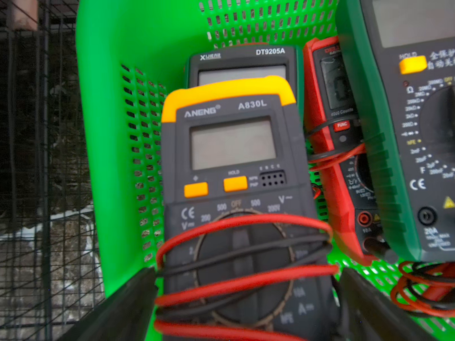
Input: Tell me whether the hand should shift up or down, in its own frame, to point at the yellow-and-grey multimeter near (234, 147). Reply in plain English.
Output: For pointing at the yellow-and-grey multimeter near (234, 147), the required vertical shift in the gripper frame is up.
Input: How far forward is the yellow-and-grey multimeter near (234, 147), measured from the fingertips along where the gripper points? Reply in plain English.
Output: The fingertips would come level with the yellow-and-grey multimeter near (234, 147) after a forward move of 0.9 in.
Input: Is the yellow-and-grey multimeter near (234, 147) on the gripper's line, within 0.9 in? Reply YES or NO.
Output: NO
